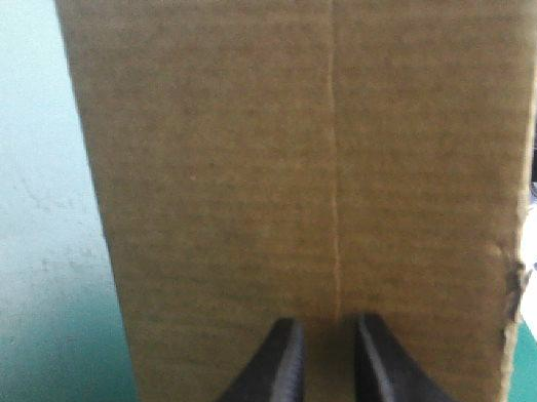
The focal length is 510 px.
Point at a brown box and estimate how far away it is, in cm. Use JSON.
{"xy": [313, 161], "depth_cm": 11.4}
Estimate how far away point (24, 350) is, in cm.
34.9
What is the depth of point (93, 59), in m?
0.118
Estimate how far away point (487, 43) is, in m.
0.099
